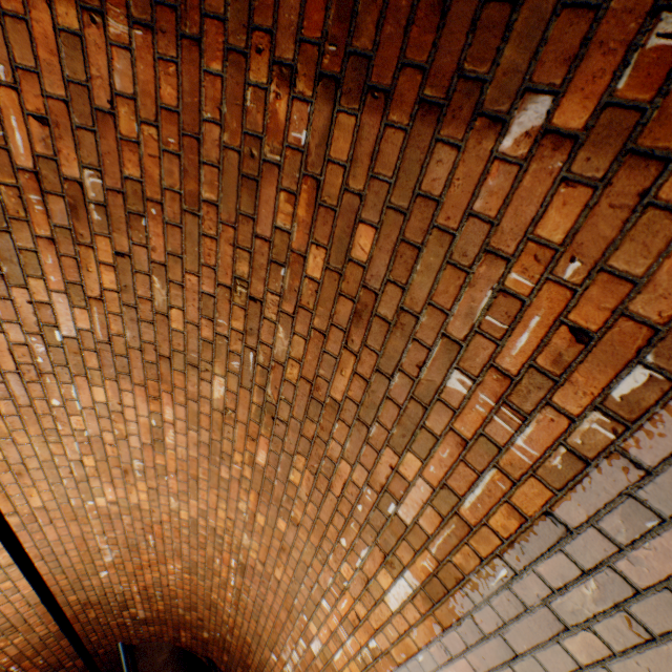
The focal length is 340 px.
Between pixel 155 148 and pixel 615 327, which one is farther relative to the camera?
pixel 155 148

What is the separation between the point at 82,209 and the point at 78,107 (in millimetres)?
433

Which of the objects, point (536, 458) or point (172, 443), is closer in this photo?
point (536, 458)

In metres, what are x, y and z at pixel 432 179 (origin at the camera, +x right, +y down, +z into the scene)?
(0.30, -0.49, 1.05)

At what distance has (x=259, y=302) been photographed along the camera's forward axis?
1.68 meters

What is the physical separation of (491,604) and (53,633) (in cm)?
546

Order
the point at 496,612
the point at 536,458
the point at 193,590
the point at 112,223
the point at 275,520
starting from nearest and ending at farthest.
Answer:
1. the point at 536,458
2. the point at 496,612
3. the point at 112,223
4. the point at 275,520
5. the point at 193,590

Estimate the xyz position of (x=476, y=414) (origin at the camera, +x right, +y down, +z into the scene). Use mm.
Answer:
(486, 271, 1166)

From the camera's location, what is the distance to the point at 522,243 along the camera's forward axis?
36.7 inches

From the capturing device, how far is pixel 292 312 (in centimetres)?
161

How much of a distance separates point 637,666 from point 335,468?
1.26 metres

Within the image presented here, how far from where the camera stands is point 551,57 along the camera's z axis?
0.79 m

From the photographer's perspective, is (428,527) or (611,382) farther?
(428,527)

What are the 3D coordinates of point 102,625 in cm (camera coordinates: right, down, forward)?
(-325, 403, 468)

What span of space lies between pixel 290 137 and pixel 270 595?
12.2 feet

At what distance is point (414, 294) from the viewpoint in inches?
47.9

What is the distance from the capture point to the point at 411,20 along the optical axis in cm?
95

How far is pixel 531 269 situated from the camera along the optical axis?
933 millimetres

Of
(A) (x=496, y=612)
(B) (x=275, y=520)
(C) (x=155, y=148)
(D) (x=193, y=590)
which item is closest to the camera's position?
(A) (x=496, y=612)

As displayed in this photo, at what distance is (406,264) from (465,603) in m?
1.42

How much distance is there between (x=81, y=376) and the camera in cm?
220

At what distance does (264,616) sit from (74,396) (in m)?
2.91

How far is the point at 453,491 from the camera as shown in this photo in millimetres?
1318
